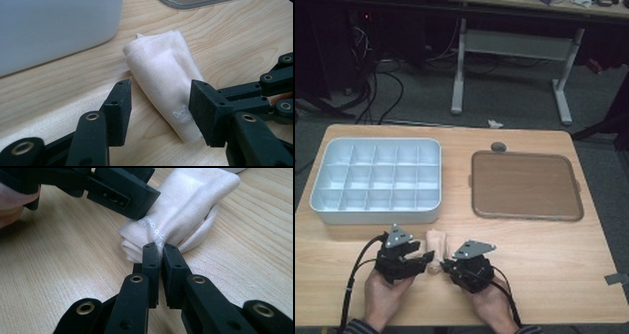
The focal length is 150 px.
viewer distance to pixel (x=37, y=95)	11.3 centimeters
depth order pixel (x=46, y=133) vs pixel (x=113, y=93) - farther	pixel (x=46, y=133)
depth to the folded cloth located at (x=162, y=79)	9.9 centimeters
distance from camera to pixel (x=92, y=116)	6.7 centimeters
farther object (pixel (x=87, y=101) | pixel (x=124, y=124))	pixel (x=87, y=101)
